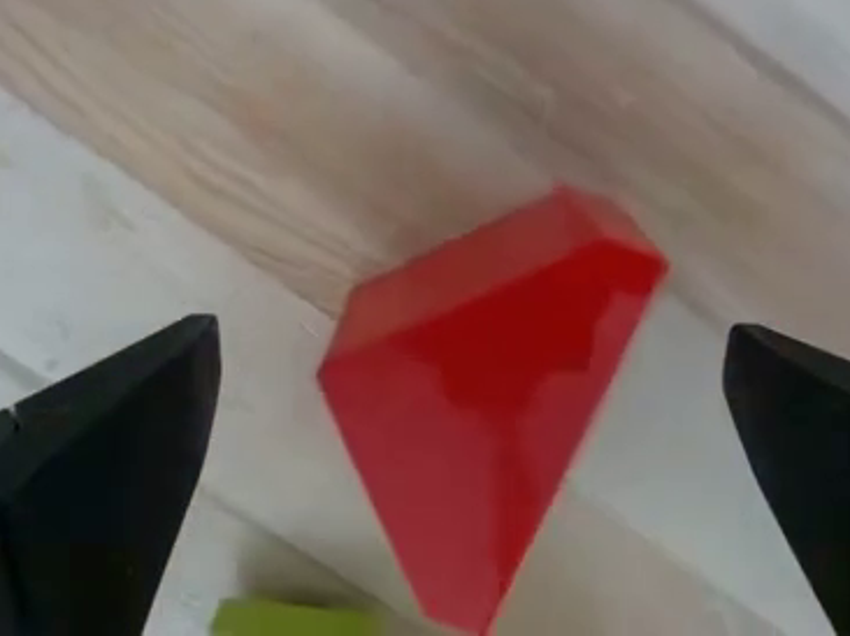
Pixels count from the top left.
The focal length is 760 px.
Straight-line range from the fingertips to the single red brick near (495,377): 1.0 cm.
